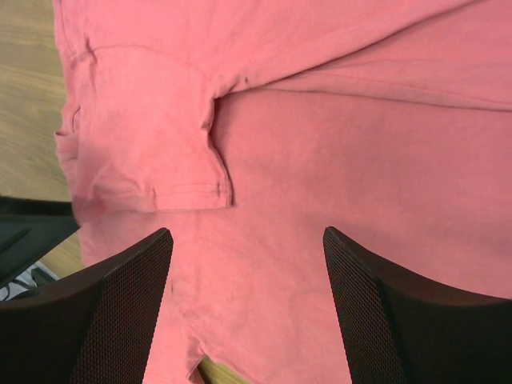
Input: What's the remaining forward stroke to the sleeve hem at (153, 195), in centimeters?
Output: Ignoring sideways offset, the sleeve hem at (153, 195) is ahead of the fingertips along the tool axis by 11.7 centimeters.
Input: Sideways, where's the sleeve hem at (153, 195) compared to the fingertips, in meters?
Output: The TCP must translate sideways to align with the sleeve hem at (153, 195), by 0.096 meters left.
